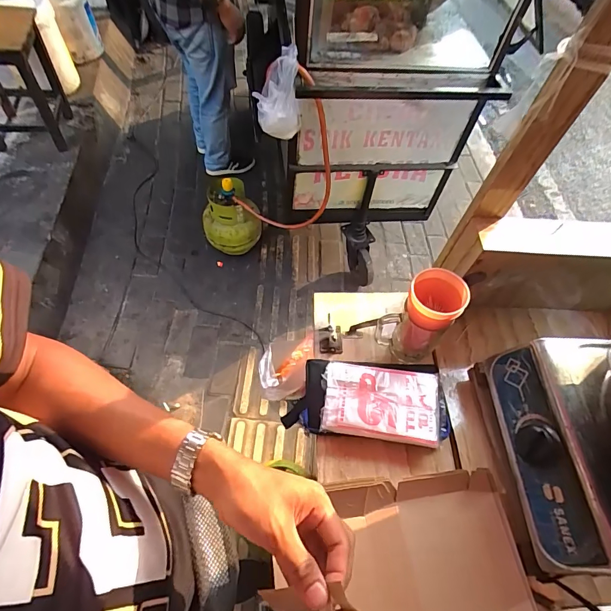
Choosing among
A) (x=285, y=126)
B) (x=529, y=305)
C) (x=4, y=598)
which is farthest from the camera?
(x=285, y=126)

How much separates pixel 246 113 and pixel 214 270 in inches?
45.22

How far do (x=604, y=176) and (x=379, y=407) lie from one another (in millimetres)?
2495

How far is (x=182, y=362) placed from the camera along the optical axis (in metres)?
1.479

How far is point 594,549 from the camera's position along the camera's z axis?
16.30 inches

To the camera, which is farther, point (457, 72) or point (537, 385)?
point (457, 72)

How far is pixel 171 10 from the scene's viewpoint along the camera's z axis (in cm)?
123.9

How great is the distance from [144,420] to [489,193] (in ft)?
1.614

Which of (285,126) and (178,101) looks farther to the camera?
(178,101)

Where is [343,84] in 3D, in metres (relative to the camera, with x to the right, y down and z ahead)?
(0.101, -0.582, 1.004)

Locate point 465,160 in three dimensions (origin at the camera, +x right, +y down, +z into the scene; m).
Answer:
(0.878, -0.795, 2.086)

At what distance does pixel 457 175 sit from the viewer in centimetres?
200.3

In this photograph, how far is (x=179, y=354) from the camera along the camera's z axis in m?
1.497

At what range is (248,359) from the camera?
1.471 meters

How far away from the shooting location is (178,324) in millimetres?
1546

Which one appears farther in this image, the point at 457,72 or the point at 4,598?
the point at 457,72

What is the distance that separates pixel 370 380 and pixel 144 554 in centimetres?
34.7

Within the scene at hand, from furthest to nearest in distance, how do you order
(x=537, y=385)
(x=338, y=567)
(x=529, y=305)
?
(x=529, y=305)
(x=537, y=385)
(x=338, y=567)

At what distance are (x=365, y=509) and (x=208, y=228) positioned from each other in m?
1.340

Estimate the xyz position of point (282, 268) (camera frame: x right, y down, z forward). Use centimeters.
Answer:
(-10.0, -16.2, 168.0)

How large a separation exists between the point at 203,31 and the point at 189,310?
39.72 inches

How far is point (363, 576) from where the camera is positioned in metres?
0.461

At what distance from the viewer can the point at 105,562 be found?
0.291m
